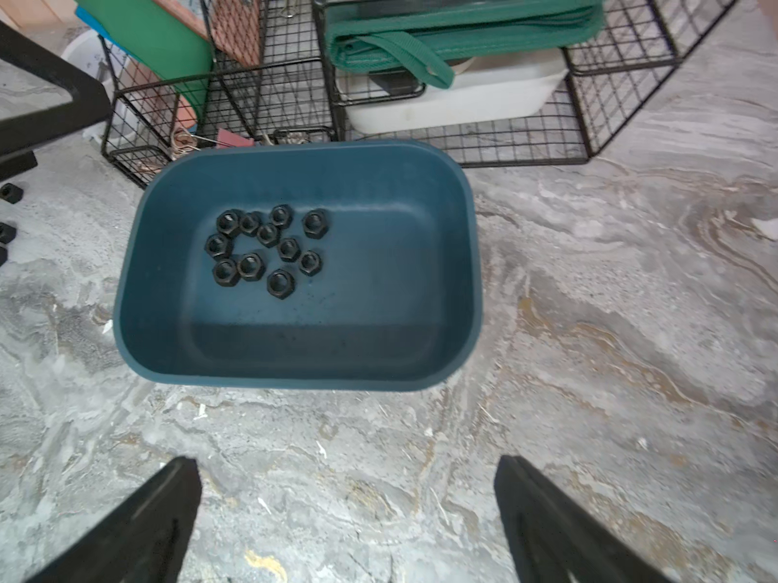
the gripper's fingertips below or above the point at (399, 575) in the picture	above
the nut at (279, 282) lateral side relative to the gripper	left
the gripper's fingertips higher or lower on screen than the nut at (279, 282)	lower
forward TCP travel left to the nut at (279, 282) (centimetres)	19
